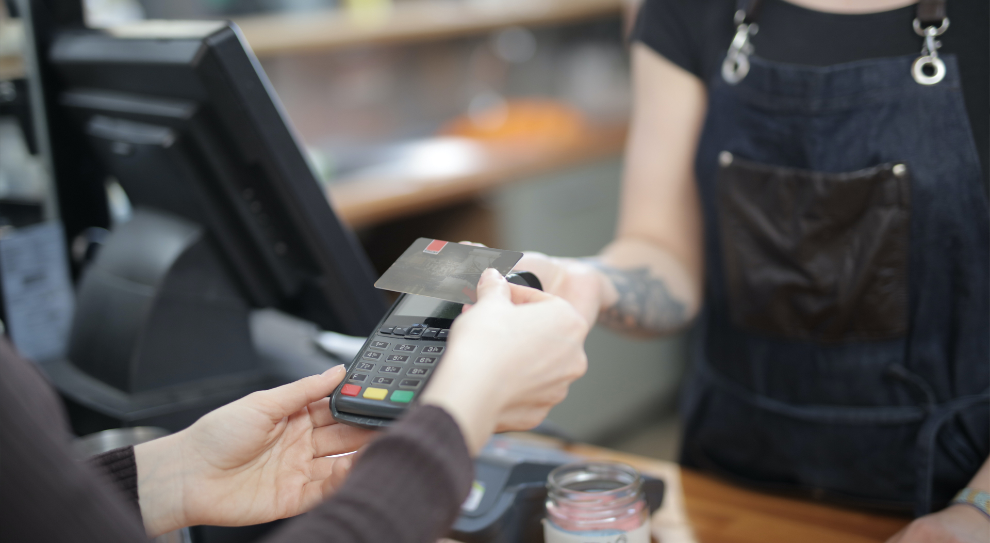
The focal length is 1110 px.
Looking at this photo, what's the depth of the black payment terminal located at <399, 358>? Tell me briefly.
Around 62.6 cm.
Calculate the distance from the black payment terminal located at <399, 358> to the credit card located at <444, 270>. Tell me briefly.
About 5.7 cm.
Which one is more in the foreground, the pos monitor located at <194, 223> or the credit card located at <444, 270>? Answer in a sentence.
That would be the credit card.
The metal clasp on apron strap located at <739, 50> vs the orange blurred object located at <521, 122>: is the first one farther from the camera?
no
How far is the surface at <773, 100> from where the picture was taken? Tell me briefly.
Looks like 82.9 cm.
For this image, determine the depth of the monitor stand located at <169, 333>. Tell me briefly.
Estimated at 81.0 cm.
